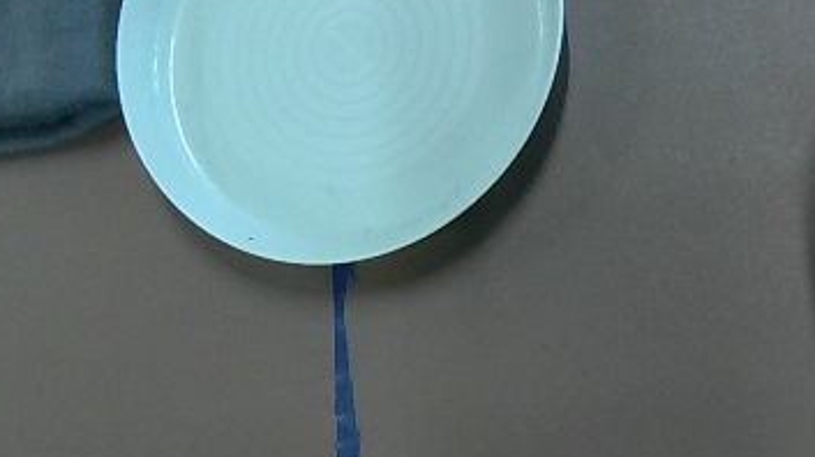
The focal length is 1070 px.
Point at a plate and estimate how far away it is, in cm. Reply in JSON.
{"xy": [340, 33], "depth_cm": 43.7}
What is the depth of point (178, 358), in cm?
44.1
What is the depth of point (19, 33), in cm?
44.8
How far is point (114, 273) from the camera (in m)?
0.450
